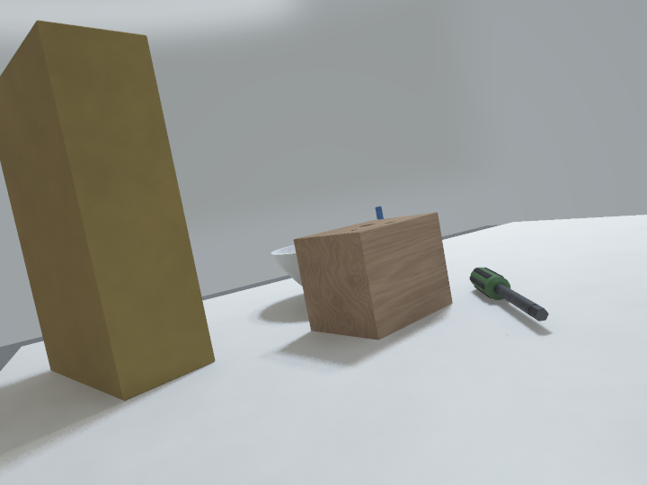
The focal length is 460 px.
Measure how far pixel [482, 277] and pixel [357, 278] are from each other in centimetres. 11.6 cm
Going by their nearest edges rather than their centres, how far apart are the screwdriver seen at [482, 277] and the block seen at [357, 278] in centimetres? 2.3 cm
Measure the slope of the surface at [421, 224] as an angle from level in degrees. 90°
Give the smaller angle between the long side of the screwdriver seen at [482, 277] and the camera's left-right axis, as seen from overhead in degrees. 86°
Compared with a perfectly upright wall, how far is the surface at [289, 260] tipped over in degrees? 24°
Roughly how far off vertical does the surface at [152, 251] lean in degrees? 0°
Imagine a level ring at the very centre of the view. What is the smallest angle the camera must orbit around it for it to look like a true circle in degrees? 85°
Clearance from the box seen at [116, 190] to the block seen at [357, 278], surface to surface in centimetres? 7.6 cm
